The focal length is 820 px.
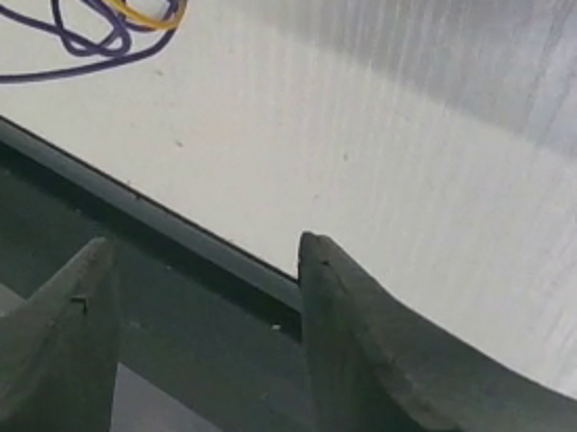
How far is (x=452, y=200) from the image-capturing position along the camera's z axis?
0.662 ft

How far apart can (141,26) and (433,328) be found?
0.143 m

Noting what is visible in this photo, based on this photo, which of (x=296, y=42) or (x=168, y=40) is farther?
(x=168, y=40)

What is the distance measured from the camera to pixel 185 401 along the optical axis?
0.417 metres

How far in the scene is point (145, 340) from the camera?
38.8cm

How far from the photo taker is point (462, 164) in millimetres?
191

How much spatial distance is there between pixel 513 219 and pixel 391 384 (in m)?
0.119

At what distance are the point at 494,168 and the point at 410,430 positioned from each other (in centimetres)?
12.5

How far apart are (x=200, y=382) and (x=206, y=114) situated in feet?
0.612

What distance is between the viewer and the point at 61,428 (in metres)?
0.092

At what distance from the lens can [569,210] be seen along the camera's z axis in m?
0.183

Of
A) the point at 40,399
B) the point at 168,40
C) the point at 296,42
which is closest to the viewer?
the point at 40,399

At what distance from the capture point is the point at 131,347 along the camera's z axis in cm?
40.5

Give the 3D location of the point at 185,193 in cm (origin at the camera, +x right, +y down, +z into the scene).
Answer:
(-3.5, -0.8, 27.3)

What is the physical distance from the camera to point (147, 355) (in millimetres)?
401

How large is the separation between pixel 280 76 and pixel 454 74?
4.8cm

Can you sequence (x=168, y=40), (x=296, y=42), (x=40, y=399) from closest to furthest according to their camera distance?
(x=40, y=399), (x=296, y=42), (x=168, y=40)

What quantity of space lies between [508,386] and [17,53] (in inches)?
8.91

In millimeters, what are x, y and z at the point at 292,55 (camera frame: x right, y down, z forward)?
(1, -38, 195)

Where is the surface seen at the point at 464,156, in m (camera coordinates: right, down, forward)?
(0.039, -0.014, 0.189)

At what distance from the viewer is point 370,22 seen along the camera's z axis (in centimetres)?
17.4
